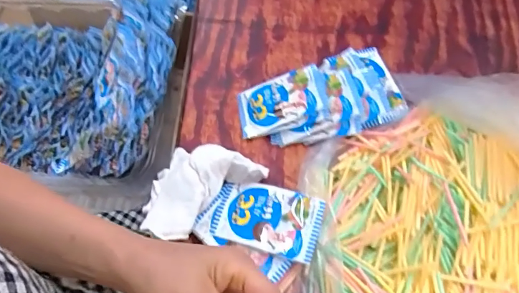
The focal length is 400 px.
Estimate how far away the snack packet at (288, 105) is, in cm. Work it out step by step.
Opposite edges: (239, 114), (325, 87)
True span ≈ 10.6 cm
Span in the image = √((325 − 239)² + (114 − 87)²) = 90 px
Depth = focal length × true span / span in the image = 400 × 10.6 / 90 = 47.1 cm
